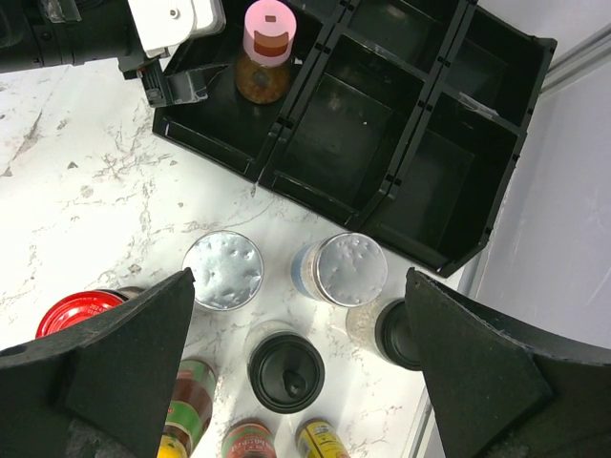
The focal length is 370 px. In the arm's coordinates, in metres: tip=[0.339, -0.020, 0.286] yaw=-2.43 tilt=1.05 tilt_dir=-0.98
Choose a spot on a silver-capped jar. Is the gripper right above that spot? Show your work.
Silver-capped jar: pixel (223, 260)
Going straight down, the gripper lands at: (265, 287)
Offset right in the image ≈ -0.030 m
Offset up in the image ≈ 0.019 m
Image right, in the arm's axes = (cos(yaw), sin(yaw)) = (cos(-2.43), sin(-2.43)) = (-0.757, -0.653)
Image up, in the arm's axes = (-sin(yaw), cos(yaw)) = (0.653, -0.757)
Move = offset right · image right + offset up · image up = -0.030 · (-0.757, -0.653) + 0.019 · (0.653, -0.757) = (0.035, 0.005) m
New position = tip + move = (0.339, -0.020) + (0.035, 0.005) = (0.374, -0.015) m
Distance to move = √(0.035² + 0.005²) = 0.035 m
Lined up (within 0.02 m)? 0.035 ≥ 0.02, so no
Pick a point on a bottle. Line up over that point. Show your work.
Bottle: pixel (270, 23)
Going straight down, the gripper lands at: (265, 287)
Offset right in the image ≈ 0.004 m
Offset up in the image ≈ 0.236 m
Image right, in the arm's axes = (cos(yaw), sin(yaw)) = (cos(-2.43), sin(-2.43)) = (-0.757, -0.653)
Image up, in the arm's axes = (-sin(yaw), cos(yaw)) = (0.653, -0.757)
Move = offset right · image right + offset up · image up = 0.004 · (-0.757, -0.653) + 0.236 · (0.653, -0.757) = (0.151, -0.181) m
New position = tip + move = (0.339, -0.020) + (0.151, -0.181) = (0.490, -0.201) m
Distance to move = √(0.151² + (-0.181)²) = 0.236 m
Lined up already (within 0.02 m)? 0.236 ≥ 0.02, so no
